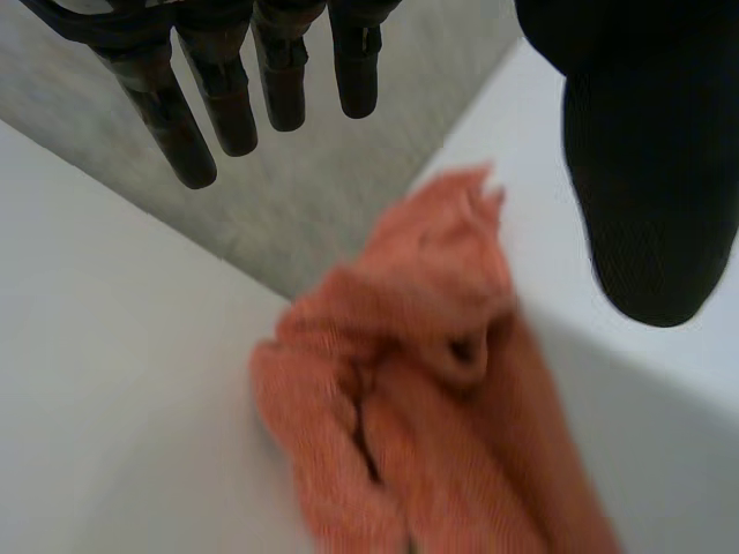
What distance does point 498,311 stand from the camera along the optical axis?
0.789 feet

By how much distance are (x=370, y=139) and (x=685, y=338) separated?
1.416 ft

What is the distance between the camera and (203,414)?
23.1 centimetres

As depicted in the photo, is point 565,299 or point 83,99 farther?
point 83,99

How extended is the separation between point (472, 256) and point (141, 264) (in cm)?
26.1

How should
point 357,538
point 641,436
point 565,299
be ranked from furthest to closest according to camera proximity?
point 565,299 → point 357,538 → point 641,436

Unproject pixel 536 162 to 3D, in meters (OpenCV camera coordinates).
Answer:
(0.124, -0.089, 0.337)

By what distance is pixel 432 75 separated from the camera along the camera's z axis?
53.5 cm

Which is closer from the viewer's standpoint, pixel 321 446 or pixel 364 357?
pixel 321 446

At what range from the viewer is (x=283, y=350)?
0.849 feet

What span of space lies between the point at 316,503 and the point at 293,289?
38.6 centimetres

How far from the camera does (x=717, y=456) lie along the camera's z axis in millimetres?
142

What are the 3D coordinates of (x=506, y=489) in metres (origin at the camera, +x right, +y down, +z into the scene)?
(0.055, 0.085, 0.183)

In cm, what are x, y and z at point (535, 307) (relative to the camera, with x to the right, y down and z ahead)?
(8.9, 1.5, 24.6)

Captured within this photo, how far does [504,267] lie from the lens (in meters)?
0.282

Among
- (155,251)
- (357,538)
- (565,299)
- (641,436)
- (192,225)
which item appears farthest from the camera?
(192,225)

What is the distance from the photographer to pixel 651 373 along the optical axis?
174mm

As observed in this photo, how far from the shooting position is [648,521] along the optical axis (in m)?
0.148

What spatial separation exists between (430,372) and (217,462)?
111mm

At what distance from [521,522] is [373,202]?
0.436 meters

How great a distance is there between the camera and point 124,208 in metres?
0.456

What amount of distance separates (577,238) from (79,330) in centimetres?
27.1

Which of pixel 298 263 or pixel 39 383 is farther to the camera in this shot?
pixel 298 263
